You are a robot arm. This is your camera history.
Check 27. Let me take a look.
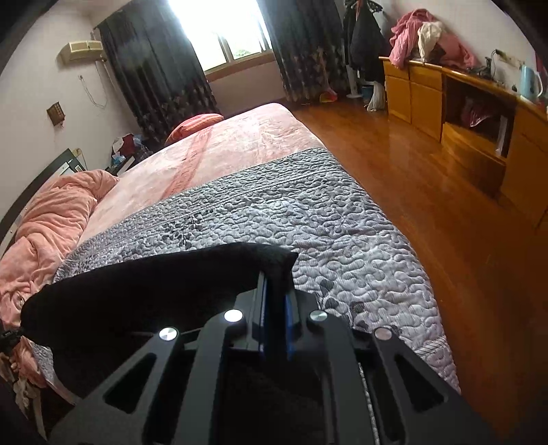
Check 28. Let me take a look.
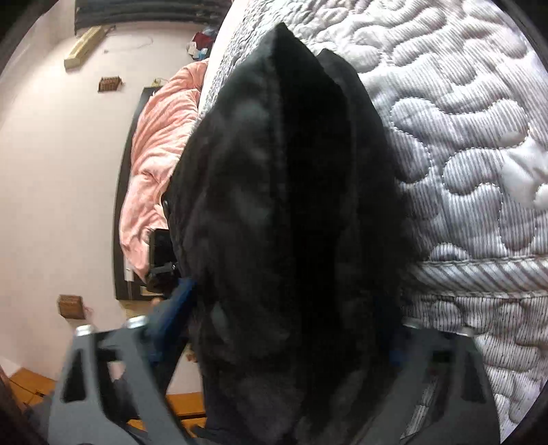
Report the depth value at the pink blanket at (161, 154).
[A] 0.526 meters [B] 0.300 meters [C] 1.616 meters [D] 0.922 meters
D

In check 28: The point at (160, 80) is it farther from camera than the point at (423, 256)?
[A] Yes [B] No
A

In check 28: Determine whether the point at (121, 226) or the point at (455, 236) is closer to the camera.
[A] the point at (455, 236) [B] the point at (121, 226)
A

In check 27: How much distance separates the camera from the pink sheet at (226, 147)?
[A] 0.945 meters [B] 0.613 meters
A

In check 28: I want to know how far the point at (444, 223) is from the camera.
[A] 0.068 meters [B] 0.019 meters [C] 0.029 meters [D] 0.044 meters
A

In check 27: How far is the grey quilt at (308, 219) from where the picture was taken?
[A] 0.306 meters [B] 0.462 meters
B

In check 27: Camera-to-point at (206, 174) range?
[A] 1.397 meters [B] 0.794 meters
B

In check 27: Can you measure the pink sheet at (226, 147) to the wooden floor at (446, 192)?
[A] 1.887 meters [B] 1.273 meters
B

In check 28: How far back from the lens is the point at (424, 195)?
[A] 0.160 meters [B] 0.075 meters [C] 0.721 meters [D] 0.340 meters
B

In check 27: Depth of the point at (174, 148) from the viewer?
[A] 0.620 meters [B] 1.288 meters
B

